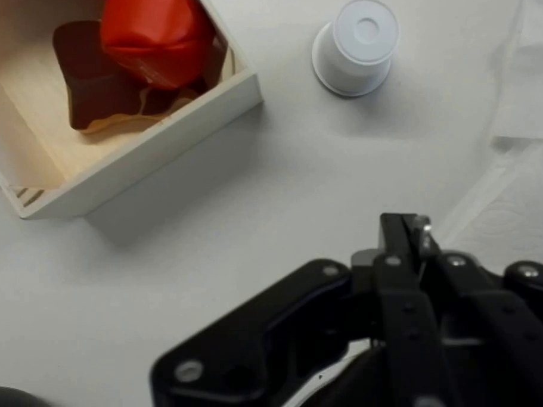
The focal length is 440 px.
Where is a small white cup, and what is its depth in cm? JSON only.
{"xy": [356, 41], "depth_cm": 23.1}
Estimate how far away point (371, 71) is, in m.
0.243
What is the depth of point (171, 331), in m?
0.267
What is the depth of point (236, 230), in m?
0.271
